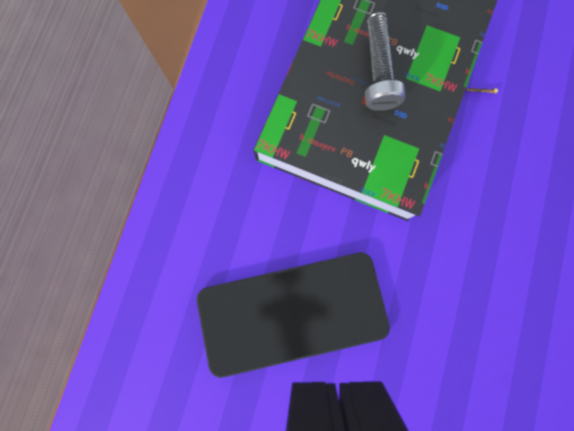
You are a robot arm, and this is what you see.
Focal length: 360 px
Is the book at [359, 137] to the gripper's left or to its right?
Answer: right
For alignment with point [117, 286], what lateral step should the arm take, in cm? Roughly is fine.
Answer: 16 centimeters left
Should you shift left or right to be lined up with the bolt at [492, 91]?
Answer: right
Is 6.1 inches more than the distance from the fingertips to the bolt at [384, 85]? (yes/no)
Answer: no
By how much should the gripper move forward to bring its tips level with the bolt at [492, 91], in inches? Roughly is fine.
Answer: ~10 inches
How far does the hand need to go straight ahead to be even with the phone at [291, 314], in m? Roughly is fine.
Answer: ~0.20 meters
